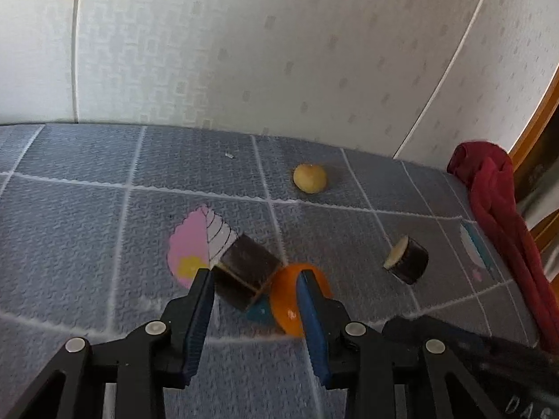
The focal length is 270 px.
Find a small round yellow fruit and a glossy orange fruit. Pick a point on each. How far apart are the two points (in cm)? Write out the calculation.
Small round yellow fruit: at (310, 179), depth ≈ 21.9 cm
Glossy orange fruit: at (288, 301), depth ≈ 13.0 cm
Difference across the image ≈ 7.5 cm
Depth difference = 21.9 - 13.0 = 8.9 cm
Distance = √(difference across the image² + depth difference²) = √(7.5² + 8.9²) = 11.6 cm
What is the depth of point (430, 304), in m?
0.182
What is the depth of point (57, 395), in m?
0.046
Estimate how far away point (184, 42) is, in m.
0.196
